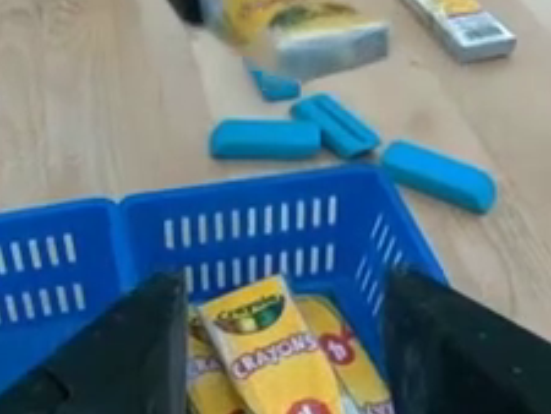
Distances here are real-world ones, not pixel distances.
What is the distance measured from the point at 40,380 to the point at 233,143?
0.353 meters

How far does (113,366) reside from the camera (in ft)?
0.242

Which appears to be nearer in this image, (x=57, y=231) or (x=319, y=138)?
(x=57, y=231)

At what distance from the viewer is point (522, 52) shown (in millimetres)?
522

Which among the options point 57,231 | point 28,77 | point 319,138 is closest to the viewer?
point 57,231

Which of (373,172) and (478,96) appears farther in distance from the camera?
(478,96)

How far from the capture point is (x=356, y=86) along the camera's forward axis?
485 millimetres

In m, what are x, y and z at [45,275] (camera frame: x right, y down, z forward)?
(-0.097, 0.029, 0.325)

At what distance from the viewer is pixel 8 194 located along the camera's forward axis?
399 mm

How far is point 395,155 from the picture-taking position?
41.6 cm

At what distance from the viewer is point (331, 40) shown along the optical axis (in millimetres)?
233

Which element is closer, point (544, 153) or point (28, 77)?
point (544, 153)

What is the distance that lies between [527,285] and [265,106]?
18.0 cm

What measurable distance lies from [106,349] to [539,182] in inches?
15.05

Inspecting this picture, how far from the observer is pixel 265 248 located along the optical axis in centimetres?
34.6

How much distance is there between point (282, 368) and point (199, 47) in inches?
11.36

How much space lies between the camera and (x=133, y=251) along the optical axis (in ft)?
0.977

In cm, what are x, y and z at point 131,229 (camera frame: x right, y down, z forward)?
(-5.7, 0.8, 30.7)

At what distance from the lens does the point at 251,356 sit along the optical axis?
0.281 metres

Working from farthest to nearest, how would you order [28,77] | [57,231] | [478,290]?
[28,77], [478,290], [57,231]

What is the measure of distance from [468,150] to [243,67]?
14.9cm

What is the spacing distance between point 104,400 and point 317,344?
220 mm

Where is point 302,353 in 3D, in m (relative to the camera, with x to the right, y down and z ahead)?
(0.009, 0.051, 0.281)
